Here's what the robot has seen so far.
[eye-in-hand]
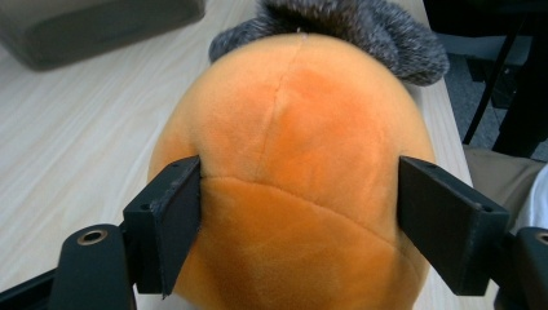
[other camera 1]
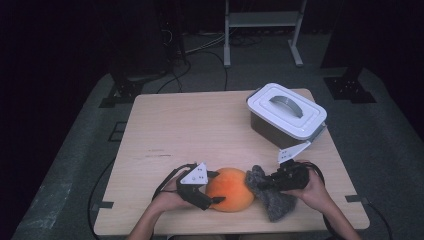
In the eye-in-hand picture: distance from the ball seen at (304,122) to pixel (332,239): 3.3 centimeters.
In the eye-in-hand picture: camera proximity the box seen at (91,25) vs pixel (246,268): Pixel (246,268).
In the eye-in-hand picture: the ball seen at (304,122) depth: 8.0 centimeters.
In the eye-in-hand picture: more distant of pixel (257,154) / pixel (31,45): Pixel (31,45).
